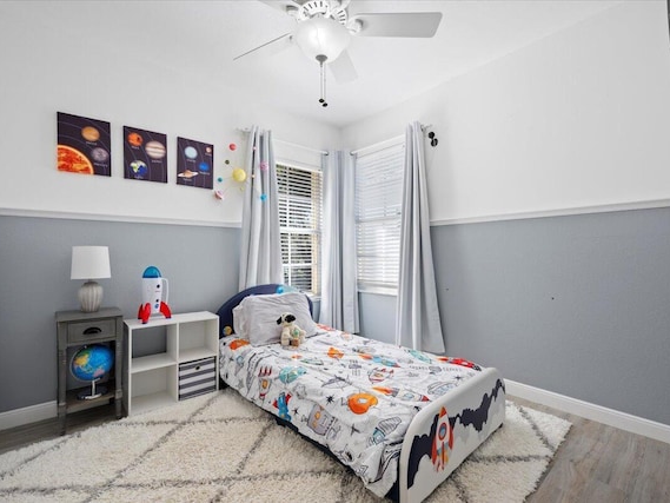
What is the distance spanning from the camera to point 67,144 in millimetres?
2352

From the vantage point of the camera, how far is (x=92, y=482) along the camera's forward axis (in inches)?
63.5

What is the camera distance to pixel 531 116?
100.0 inches

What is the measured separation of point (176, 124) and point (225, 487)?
268 centimetres

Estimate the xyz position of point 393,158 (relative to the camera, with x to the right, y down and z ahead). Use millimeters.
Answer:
(639, -1008, 3600)

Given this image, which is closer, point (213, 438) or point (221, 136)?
point (213, 438)

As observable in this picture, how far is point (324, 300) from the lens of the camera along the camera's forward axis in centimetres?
377

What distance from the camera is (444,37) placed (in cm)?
243

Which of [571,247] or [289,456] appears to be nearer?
[289,456]

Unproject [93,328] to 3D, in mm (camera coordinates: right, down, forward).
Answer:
(-1558, 494, 2152)

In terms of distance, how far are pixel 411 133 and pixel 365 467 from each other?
280 centimetres

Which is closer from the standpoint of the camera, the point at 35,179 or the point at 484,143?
the point at 35,179

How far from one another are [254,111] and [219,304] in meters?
1.94

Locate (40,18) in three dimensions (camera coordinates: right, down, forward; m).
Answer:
(-1.99, -1.58, 2.25)

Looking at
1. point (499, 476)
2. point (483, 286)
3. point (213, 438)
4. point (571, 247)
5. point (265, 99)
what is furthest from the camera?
point (265, 99)

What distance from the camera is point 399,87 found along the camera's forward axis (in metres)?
3.17

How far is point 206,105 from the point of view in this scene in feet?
9.95

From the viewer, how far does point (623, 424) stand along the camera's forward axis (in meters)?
2.12

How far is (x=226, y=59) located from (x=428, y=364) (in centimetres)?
279

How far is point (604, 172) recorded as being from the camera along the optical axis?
7.26ft

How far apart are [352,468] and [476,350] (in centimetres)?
177

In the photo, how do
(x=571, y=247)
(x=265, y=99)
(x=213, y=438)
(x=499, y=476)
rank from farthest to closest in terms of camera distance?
(x=265, y=99) > (x=571, y=247) > (x=213, y=438) > (x=499, y=476)

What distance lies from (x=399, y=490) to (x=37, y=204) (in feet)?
9.10
